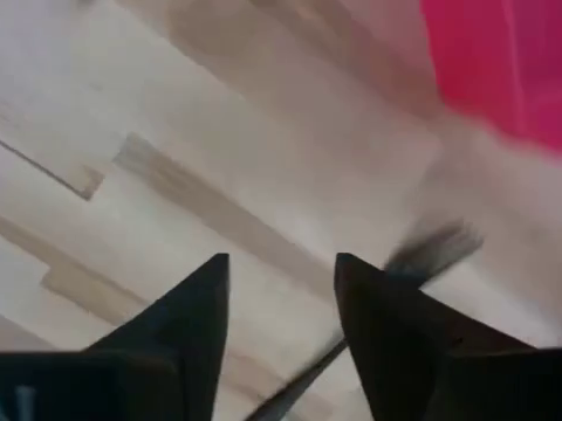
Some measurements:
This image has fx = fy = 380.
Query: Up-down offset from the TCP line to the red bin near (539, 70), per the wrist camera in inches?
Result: 2.1 up
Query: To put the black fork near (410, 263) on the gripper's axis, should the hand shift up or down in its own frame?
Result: down
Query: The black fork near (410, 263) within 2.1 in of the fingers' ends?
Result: No.
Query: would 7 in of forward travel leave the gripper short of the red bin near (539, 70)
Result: No.
